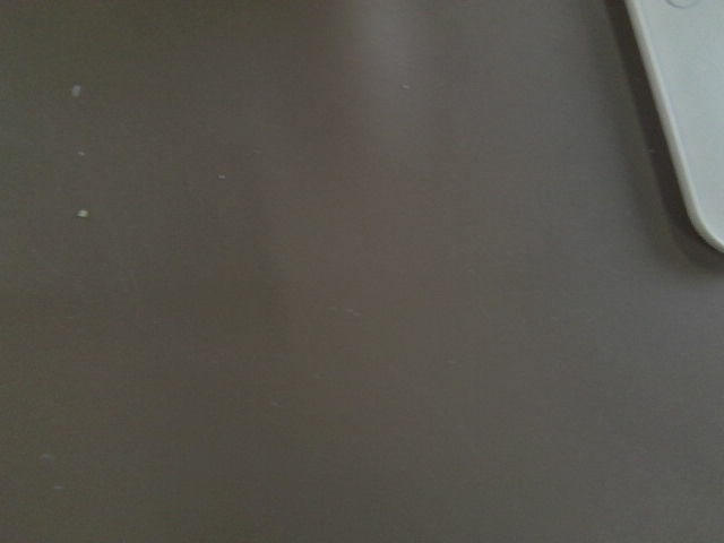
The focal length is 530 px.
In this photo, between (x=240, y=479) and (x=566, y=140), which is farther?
(x=566, y=140)

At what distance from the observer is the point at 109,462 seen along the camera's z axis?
0.277m

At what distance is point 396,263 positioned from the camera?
11.63 inches

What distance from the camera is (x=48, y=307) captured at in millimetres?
285

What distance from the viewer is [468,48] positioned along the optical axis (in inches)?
12.29

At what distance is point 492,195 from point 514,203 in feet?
0.043

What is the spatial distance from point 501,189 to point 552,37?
0.327 feet

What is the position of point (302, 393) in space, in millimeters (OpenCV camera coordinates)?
(-32, 64, 285)

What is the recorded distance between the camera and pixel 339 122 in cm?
30.4

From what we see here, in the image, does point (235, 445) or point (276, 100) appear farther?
point (276, 100)

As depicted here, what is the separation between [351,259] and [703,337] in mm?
205

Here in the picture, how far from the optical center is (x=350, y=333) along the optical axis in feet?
0.951

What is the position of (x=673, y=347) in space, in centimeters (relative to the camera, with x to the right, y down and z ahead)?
(17.6, 4.1, 29.7)

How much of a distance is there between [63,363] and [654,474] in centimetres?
32.6

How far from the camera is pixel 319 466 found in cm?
28.1

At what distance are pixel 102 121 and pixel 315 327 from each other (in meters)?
0.168

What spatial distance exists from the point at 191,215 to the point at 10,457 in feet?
0.520

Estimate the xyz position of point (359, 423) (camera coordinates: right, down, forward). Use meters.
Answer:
(-0.002, 0.081, 0.284)

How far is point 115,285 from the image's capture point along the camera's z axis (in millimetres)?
288

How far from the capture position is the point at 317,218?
0.973 feet

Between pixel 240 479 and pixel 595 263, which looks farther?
pixel 595 263
